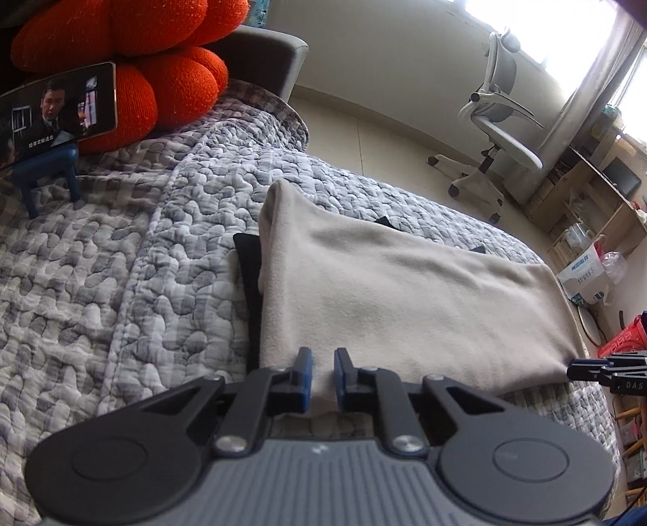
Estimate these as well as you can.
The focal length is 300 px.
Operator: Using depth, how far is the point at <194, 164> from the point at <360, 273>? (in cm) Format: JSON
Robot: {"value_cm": 19.3}
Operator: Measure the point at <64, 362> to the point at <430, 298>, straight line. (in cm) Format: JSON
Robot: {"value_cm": 28.2}
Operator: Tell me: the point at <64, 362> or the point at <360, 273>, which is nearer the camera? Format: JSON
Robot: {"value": "point at <64, 362>"}
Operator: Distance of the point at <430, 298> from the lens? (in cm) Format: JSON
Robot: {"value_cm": 24.0}
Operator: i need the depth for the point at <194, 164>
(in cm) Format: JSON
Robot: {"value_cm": 26.4}
